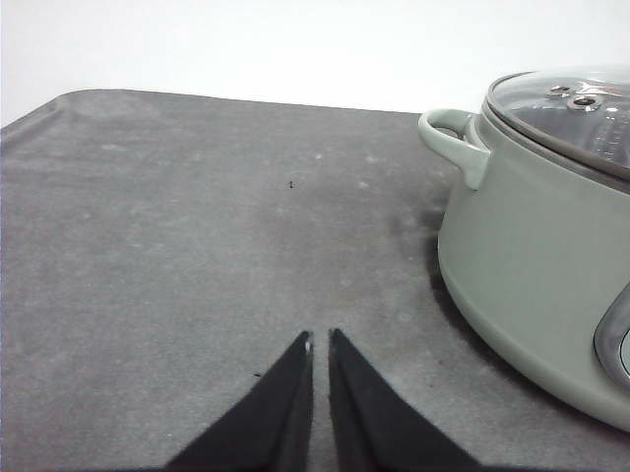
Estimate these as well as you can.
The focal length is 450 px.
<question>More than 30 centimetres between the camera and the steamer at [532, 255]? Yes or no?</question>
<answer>no</answer>
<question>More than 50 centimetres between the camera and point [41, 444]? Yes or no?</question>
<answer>no</answer>
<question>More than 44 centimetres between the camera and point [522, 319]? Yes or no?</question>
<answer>no</answer>
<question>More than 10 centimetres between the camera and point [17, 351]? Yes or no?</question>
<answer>yes</answer>
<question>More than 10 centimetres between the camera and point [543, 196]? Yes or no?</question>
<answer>yes</answer>
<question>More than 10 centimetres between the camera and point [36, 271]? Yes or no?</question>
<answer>yes</answer>
